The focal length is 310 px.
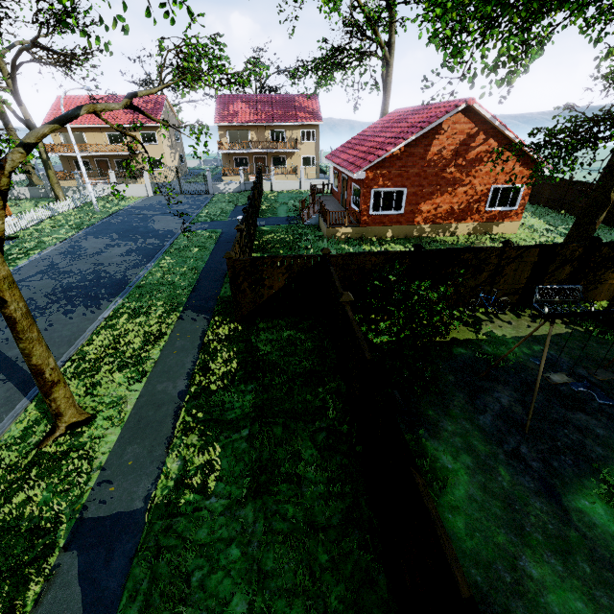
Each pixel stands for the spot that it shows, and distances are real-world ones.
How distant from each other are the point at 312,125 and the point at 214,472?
43.0 metres

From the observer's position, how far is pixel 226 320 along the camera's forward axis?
431 inches

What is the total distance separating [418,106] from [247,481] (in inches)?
904

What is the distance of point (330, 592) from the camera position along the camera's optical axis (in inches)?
175

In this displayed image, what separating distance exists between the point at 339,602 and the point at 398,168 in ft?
57.5

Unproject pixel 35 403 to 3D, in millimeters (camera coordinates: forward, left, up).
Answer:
(7941, 7011, -2494)

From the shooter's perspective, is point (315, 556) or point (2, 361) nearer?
point (315, 556)

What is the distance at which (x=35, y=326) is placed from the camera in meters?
6.05

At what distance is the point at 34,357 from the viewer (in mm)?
6102

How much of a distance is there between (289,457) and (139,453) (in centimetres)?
321

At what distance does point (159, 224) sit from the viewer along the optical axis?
74.2ft

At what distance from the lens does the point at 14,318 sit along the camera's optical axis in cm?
566

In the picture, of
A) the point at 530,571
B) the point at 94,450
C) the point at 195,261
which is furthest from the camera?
the point at 195,261

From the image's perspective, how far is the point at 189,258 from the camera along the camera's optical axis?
16.5 meters

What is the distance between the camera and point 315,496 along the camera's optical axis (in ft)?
18.4

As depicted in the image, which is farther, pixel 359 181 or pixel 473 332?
pixel 359 181

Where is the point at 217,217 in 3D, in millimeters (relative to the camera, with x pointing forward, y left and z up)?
(23922, 6990, 6990)

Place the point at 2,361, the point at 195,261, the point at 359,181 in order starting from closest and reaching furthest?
the point at 2,361 < the point at 195,261 < the point at 359,181

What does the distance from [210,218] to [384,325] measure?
19816 mm

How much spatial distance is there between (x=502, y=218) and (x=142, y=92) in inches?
764

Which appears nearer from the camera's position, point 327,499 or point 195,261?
point 327,499

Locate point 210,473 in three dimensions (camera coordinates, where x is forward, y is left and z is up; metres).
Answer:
(5.88, 1.85, -3.19)

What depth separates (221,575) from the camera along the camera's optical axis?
4680mm
